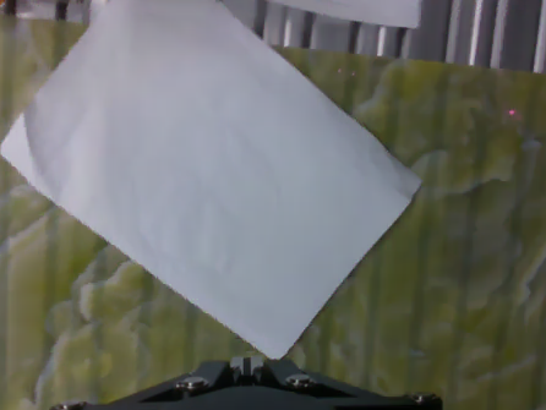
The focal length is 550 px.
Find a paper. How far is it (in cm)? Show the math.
Position in the image: (183, 141)
Opposite edges: (72, 49), (345, 274)
Size in pixels = sqrt((345 - 72)^2 + (274 - 49)^2) = 354 px
True size ≈ 29.3 cm
Depth = focal length * true size / size in pixels = 550 * 29.3 / 354 = 45.5 cm
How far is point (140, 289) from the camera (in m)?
0.472
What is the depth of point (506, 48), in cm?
47.1
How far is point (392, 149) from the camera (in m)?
0.473
